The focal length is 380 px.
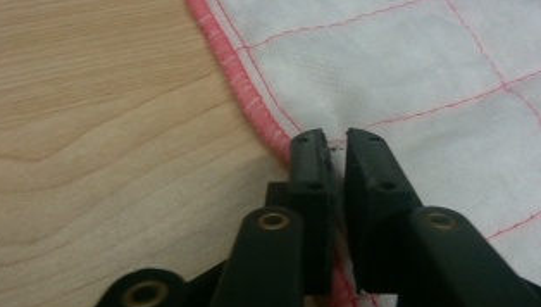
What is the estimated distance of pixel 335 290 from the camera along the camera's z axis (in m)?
0.09

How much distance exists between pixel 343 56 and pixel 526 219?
8.1cm

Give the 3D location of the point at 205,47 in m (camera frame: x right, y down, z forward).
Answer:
(-0.023, -0.038, 0.137)

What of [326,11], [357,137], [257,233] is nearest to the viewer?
[257,233]

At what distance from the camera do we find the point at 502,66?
13.5 cm

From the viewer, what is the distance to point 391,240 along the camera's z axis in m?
0.07

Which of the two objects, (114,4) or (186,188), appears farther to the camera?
(114,4)

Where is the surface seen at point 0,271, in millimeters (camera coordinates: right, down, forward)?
(-69, 30, 101)

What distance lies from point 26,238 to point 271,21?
0.347 ft

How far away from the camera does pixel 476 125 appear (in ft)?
0.40

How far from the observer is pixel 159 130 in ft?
0.40

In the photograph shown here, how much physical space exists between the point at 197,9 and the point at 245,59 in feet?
0.10

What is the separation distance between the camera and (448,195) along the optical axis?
105 millimetres

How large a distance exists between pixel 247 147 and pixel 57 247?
58 millimetres

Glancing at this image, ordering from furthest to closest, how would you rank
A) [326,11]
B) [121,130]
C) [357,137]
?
[326,11]
[121,130]
[357,137]

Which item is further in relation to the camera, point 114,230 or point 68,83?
point 68,83

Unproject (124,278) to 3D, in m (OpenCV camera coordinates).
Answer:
(-0.024, 0.021, 0.064)

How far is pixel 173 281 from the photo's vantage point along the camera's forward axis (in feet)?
0.21

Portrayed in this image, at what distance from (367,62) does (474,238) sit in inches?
3.43

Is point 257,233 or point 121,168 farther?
point 121,168

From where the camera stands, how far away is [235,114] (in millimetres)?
124

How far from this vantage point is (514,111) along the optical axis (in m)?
0.12

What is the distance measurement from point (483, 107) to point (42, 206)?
143mm
